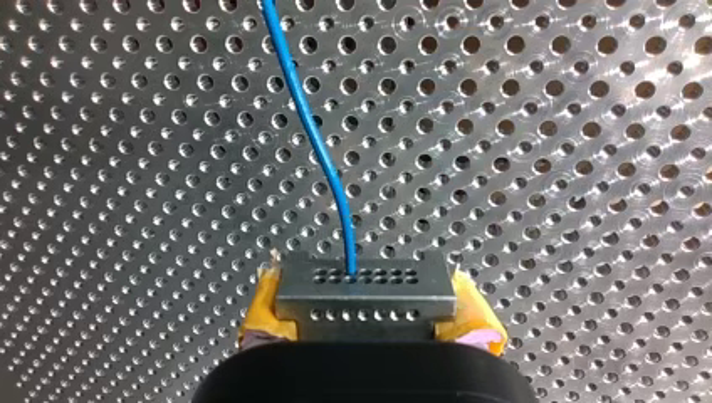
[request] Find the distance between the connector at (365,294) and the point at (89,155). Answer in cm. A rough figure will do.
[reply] about 27 centimeters
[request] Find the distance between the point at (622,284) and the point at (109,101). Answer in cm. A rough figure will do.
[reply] about 31 centimeters
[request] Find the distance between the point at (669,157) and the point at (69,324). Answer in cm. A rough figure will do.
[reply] about 42 centimeters
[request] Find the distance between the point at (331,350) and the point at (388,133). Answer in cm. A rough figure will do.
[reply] about 20 centimeters
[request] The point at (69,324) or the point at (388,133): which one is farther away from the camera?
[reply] the point at (69,324)
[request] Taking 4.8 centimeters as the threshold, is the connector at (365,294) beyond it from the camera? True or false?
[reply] true
